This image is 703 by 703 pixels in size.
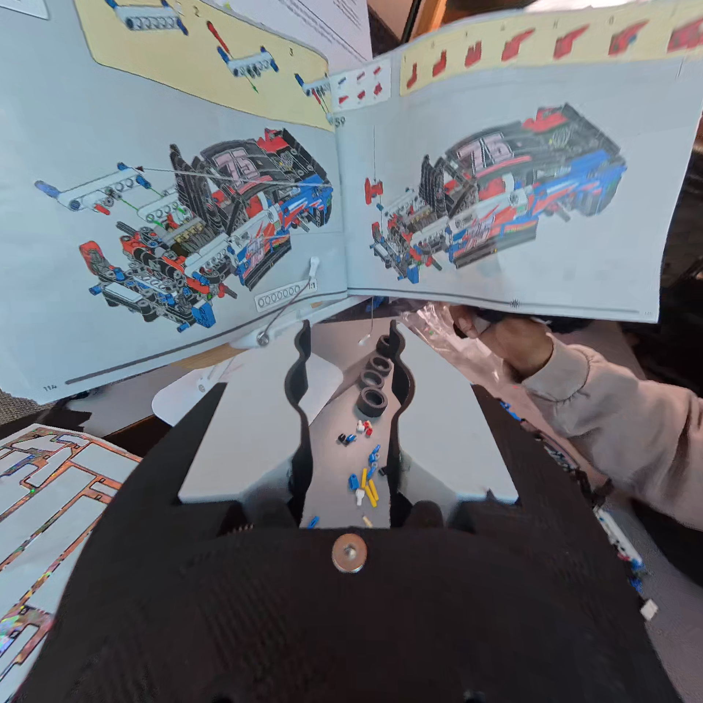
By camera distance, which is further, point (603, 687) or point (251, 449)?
point (251, 449)

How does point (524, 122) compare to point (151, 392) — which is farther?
point (151, 392)

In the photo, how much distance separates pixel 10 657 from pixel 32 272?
0.22 metres

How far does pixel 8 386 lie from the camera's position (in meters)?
0.14

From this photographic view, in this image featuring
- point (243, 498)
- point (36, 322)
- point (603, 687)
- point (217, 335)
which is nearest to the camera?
point (603, 687)

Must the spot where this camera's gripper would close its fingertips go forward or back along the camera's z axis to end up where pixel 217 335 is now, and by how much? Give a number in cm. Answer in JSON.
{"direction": "forward", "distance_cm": 4.5}

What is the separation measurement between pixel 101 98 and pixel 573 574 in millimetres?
234

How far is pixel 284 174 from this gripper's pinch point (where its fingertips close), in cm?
15.4

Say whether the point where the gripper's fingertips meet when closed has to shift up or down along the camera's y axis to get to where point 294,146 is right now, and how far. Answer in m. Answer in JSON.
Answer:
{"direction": "up", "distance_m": 0.143}

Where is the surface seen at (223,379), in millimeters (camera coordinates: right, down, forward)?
(-167, 37, 384)

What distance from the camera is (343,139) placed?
267 mm

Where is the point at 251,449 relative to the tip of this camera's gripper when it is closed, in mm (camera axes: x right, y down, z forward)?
(-24, 39, -80)

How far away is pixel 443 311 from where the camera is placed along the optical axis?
69.7cm

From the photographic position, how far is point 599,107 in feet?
0.62

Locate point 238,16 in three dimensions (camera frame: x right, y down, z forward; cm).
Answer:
(-6.8, -20.3, 17.8)

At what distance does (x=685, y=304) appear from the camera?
3.53 m

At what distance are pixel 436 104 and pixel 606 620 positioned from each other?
0.953 ft

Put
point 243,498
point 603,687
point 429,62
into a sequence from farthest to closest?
point 429,62, point 243,498, point 603,687

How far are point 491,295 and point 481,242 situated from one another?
43 mm

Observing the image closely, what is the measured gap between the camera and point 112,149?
5.58 inches

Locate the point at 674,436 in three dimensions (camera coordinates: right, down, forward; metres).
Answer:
(0.399, 0.106, 0.365)

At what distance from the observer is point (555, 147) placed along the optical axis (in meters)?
0.20

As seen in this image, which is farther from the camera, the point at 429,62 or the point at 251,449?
the point at 429,62

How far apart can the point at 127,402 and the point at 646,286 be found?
482 millimetres

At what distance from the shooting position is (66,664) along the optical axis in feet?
0.14

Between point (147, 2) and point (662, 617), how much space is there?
26.51 inches

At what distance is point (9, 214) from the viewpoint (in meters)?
0.12
